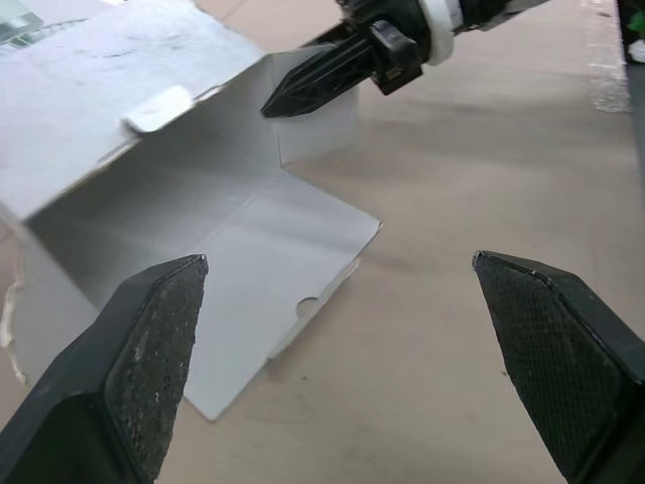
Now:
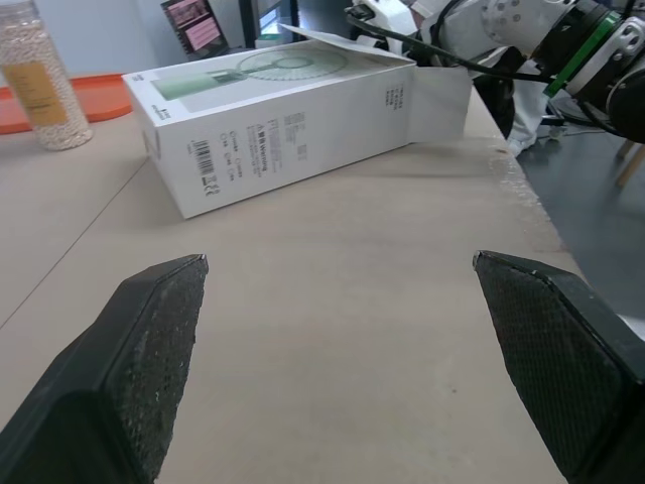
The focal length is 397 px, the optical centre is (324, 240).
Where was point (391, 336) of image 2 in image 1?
[433, 159]
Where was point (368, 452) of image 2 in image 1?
[390, 227]
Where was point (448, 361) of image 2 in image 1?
[476, 183]
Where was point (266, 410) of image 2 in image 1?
[320, 190]
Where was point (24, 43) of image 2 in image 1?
out of view
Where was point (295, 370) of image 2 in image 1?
[347, 170]
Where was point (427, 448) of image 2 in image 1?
[437, 233]
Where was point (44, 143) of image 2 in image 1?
out of view
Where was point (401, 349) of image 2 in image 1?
[438, 169]
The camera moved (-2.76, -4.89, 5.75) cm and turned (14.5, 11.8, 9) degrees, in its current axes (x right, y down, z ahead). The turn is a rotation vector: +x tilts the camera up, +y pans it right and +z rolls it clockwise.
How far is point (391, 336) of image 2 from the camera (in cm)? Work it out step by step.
Same point in image 1: (433, 159)
Lens distortion: small
Without the rotation = (433, 159) rotated by (-14.5, -11.8, -9) degrees = (342, 253)
Parallax in y = 253 - 336 = -83 px
Pixels from centre = 253 - 240 = 13 px
Depth = (focal length * move down - pixels from centre * move ahead) / parallax = (397 * (-4.89) - 13 * 5.75) / (-83) = (-1941.33 - 74.75) / (-83) = -2016.08 / (-83) = 24.3 cm
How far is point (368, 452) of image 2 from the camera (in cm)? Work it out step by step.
Same point in image 1: (390, 227)
Lens distortion: small
Without the rotation = (390, 227) rotated by (-14.5, -11.8, -9) degrees = (313, 324)
Parallax in y = 324 - 452 = -128 px
Pixels from centre = 324 - 240 = 84 px
Depth = (focal length * move down - pixels from centre * move ahead) / parallax = (397 * (-4.89) - 84 * 5.75) / (-128) = (-1941.33 - 483) / (-128) = -2424.33 / (-128) = 18.9 cm
